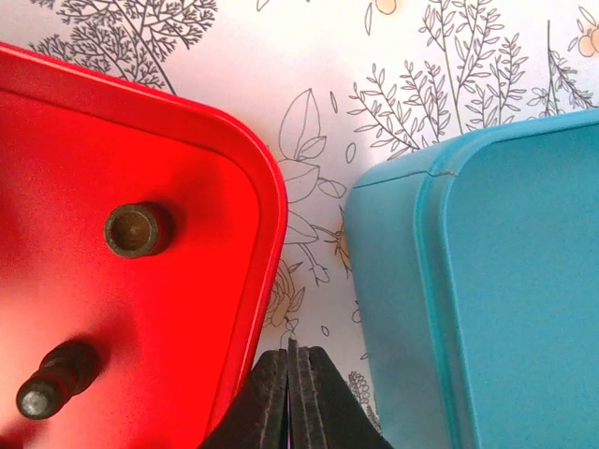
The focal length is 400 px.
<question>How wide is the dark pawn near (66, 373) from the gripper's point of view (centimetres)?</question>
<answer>Approx. 1.3 centimetres.</answer>
